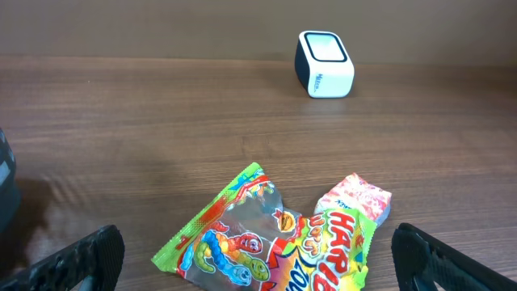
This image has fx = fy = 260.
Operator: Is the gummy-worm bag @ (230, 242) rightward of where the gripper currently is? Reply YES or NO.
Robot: NO.
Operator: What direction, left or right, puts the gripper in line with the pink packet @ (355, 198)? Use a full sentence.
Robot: For alignment with the pink packet @ (355, 198), the direction of travel is right.
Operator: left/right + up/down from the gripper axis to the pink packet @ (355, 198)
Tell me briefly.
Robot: Move the gripper 10.2 cm right and 9.9 cm down.
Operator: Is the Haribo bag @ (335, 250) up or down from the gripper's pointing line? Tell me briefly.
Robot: The gripper should go down.
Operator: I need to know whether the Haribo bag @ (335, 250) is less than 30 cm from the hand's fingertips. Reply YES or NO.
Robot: YES.
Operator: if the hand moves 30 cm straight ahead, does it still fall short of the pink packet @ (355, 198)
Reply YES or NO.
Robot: NO.
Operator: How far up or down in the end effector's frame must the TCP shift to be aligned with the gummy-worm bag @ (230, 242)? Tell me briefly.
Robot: Go 8.8 cm down.
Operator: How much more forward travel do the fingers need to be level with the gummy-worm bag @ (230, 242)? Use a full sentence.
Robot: Measured along the approach axis, the fingertips are short of the gummy-worm bag @ (230, 242) by 8.2 cm.
